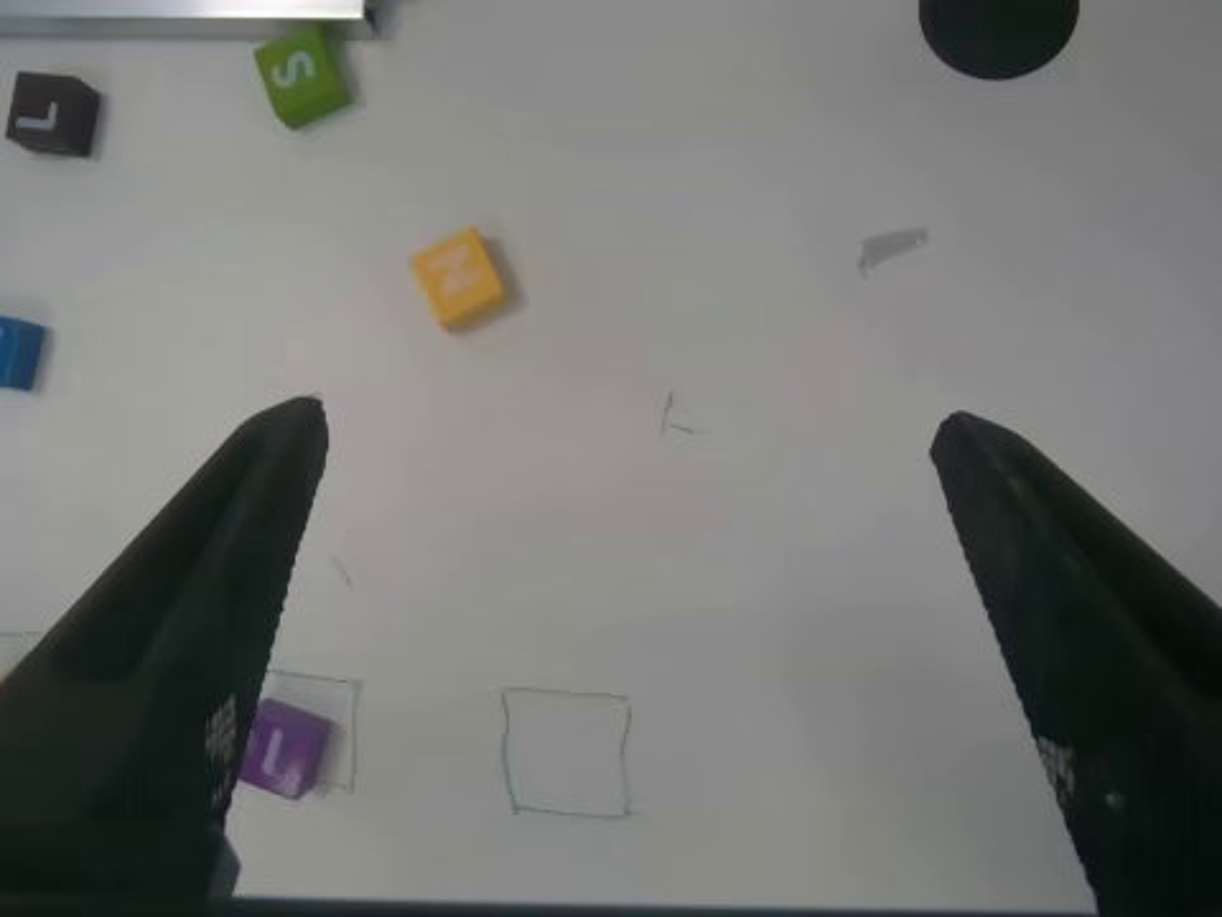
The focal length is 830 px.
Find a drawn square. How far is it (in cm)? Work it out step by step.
Position in the image: (566, 729)
Edges: (505, 753), (625, 753)
Apparent size = 625 - 505 = 120 px
Actual size ≈ 4.7 cm
Depth = focal length * actual size / apparent size = 830 * 4.7 / 120 = 32.5 cm
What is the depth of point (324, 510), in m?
0.339
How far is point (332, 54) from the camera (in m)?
0.335
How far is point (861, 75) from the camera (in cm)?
32.4
